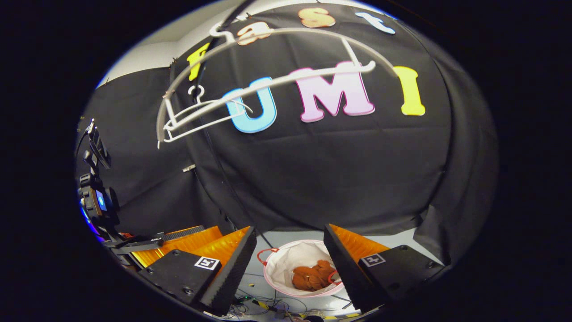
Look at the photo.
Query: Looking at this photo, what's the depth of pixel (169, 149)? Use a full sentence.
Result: Pixel (169, 149) has a depth from the camera of 0.709 m.
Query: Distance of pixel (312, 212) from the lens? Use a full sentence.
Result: The distance between the camera and pixel (312, 212) comes out to 0.881 m.
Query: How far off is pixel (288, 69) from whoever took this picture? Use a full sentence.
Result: Pixel (288, 69) lies at roughly 0.516 m from the camera.
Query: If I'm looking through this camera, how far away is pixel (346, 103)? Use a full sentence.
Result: Along the camera's viewing axis, pixel (346, 103) is 0.525 m out.
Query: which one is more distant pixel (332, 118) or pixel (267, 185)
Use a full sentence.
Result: Checking pixel (332, 118) against pixel (267, 185), the farther from the camera turns out to be pixel (267, 185).
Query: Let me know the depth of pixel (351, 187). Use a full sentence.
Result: Pixel (351, 187) appears at a camera distance of 0.711 m.
